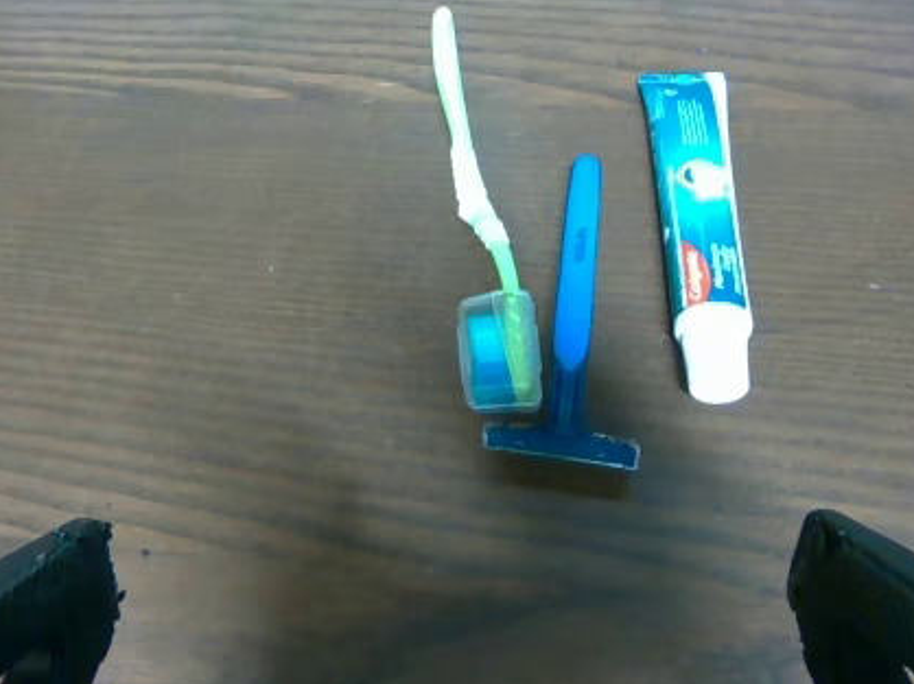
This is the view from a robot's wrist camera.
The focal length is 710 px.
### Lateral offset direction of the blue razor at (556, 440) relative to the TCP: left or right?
right

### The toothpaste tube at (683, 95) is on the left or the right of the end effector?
right

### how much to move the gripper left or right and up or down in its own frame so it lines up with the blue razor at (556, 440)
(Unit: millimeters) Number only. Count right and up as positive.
(33, -48)

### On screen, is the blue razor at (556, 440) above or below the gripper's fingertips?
Above

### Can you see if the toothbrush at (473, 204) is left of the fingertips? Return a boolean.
False

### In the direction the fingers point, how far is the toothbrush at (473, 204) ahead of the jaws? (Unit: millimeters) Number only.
170

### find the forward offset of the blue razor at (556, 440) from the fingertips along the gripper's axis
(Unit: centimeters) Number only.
8.8

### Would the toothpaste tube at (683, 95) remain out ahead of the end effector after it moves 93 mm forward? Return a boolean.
True

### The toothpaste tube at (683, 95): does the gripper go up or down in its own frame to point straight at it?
up

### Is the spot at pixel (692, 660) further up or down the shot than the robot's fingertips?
Down

